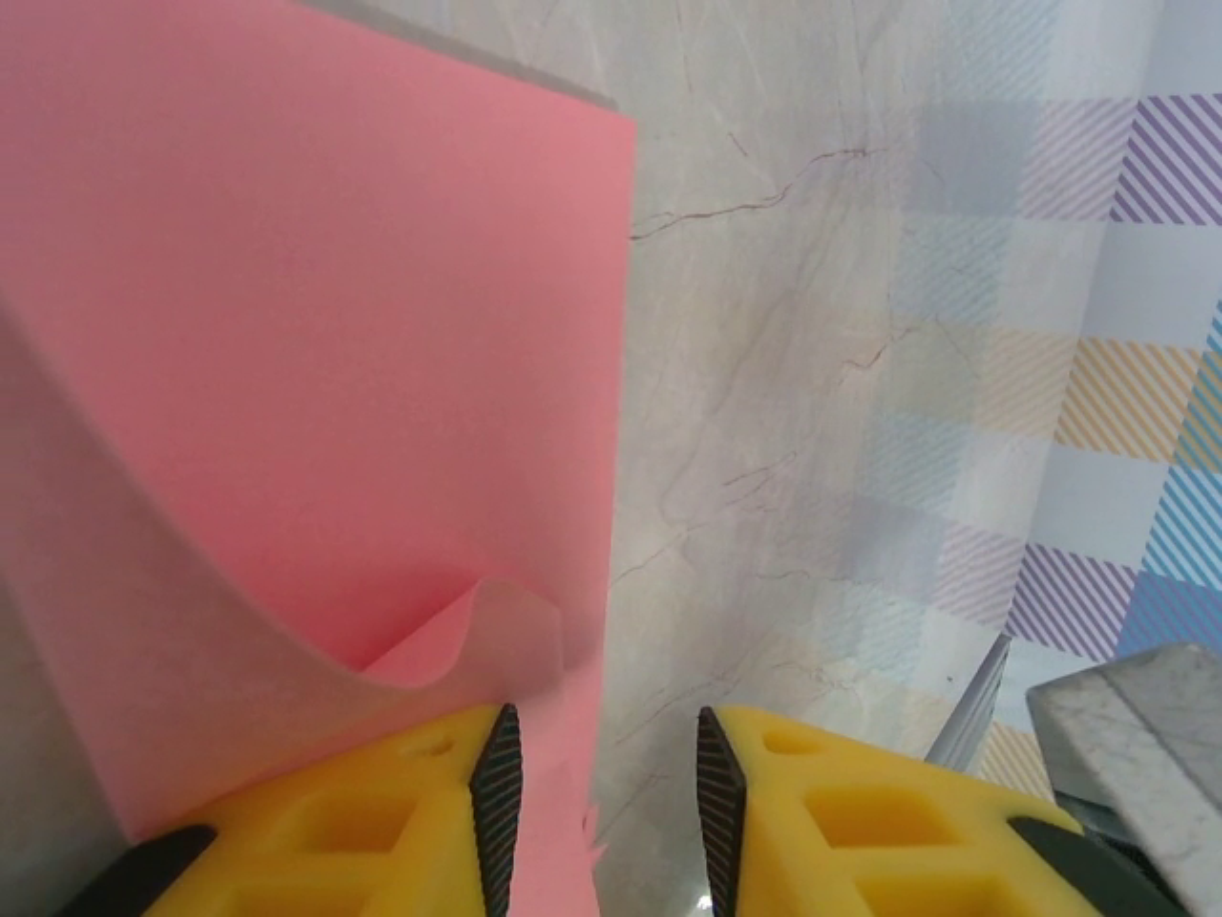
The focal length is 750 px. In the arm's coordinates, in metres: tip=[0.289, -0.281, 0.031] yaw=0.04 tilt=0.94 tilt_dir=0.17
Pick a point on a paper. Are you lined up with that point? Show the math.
Paper: pixel (344, 344)
Spot straight below the gripper: (525, 704)
Offset right in the picture ~ -0.020 m
Offset up in the picture ~ 0.052 m
Picture right, in the arm's axes = (cos(yaw), sin(yaw)) = (cos(0.04), sin(0.04)) = (0.999, 0.040)
Picture up, in the arm's axes = (-sin(yaw), cos(yaw)) = (-0.040, 0.999)
Move = offset right * picture right + offset up * picture up = -0.020 * (0.999, 0.040) + 0.052 * (-0.040, 0.999) = (-0.022, 0.051) m
Goal = tip + move = (0.289, -0.281) + (-0.022, 0.051) = (0.267, -0.230) m
Length of the move = sqrt((-0.022)**2 + 0.051**2) = 0.056 m
Lined up (within 0.02 m)? 0.056 >= 0.02, so no
